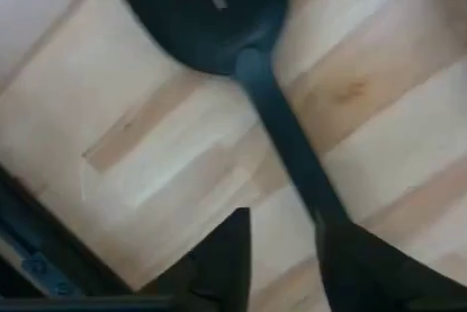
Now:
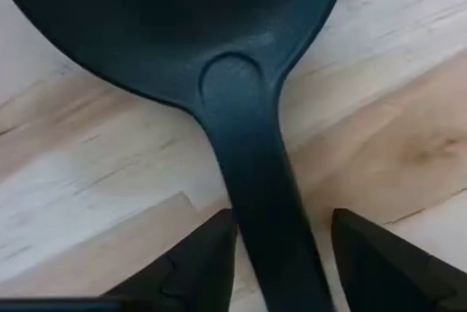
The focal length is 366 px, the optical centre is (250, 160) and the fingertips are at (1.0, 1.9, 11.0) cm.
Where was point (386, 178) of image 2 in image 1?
[326, 112]
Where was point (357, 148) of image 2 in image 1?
[306, 96]
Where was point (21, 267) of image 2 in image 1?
[144, 197]
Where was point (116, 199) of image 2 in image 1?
[185, 151]
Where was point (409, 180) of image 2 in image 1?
[339, 111]
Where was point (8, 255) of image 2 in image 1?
[136, 191]
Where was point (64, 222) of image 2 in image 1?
[161, 168]
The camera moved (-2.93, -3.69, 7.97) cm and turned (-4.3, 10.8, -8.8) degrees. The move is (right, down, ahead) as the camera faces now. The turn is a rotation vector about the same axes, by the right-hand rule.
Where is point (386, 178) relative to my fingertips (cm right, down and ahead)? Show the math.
Match in image 1: (326, 112)
Lens distortion: small
With the camera's turn undone = (326, 112) rotated by (4.3, -10.8, 8.8) degrees = (265, 92)
Disparity in x = 265 - 386 = -121 px
Pixels from centre = 265 - 250 = 15 px
Depth = (focal length × move right - pixels from centre × move ahead) / disparity = (366 × (-2.93) - 15 × 7.97) / (-121) = (-1072.38 - 119.55) / (-121) = -1191.93 / (-121) = 9.9 cm
Right of the camera = (x - centre x) × depth / focal length = (386 - 250) × 9.9 / 366 = 3.7 cm
Down from the camera = (y - centre y) × depth / focal length = (178 - 160) × 9.9 / 366 = 0.5 cm
Offset = (right, down, depth) - fingertips = (3.7, 0.5, 9.9) - (1.0, 1.9, 11.0) = (2.7, -1.4, -1.1) cm
Between the fingers? maybe
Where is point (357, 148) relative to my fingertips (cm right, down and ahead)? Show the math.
Match in image 1: (306, 96)
Lens distortion: small
With the camera's turn undone = (306, 96) rotated by (4.3, -10.8, 8.8) degrees = (248, 72)
Disparity in x = 248 - 357 = -109 px
Pixels from centre = 248 - 250 = -2 px
Depth = (focal length × move right - pixels from centre × move ahead) / disparity = (366 × (-2.93) - (-2) × 7.97) / (-109) = (-1072.38 - (-15.94)) / (-109) = -1056.44 / (-109) = 9.7 cm
Right of the camera = (x - centre x) × depth / focal length = (357 - 250) × 9.7 / 366 = 2.8 cm
Down from the camera = (y - centre y) × depth / focal length = (148 - 160) × 9.7 / 366 = -0.3 cm
Offset = (right, down, depth) - fingertips = (2.8, -0.3, 9.7) - (1.0, 1.9, 11.0) = (1.8, -2.2, -1.3) cm
Between the fingers? no
